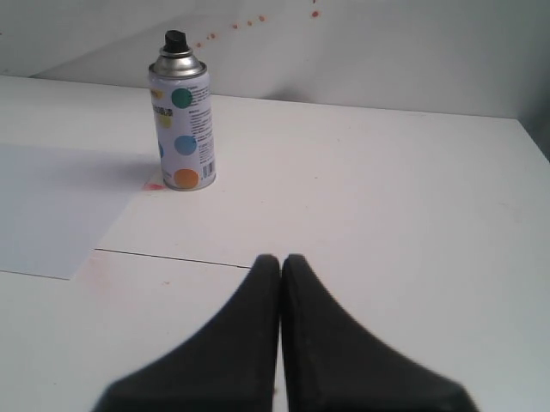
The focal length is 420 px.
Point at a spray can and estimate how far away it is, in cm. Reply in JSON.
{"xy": [181, 127], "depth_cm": 43.9}
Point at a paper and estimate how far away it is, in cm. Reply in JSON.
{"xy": [51, 210], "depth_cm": 44.5}
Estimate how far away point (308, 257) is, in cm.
39.6
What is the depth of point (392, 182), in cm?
51.2
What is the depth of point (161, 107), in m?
0.429
